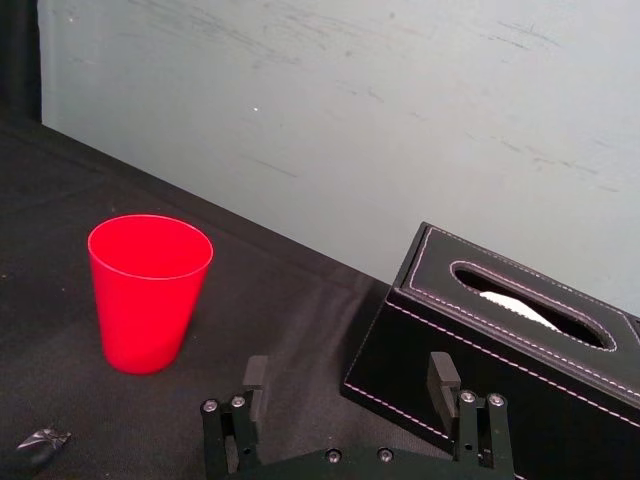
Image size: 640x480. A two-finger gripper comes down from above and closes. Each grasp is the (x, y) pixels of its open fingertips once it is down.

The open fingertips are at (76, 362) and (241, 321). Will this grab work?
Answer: No

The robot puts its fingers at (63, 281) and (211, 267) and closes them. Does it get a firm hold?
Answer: Yes

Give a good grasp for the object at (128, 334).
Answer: [[65, 279], [223, 290]]

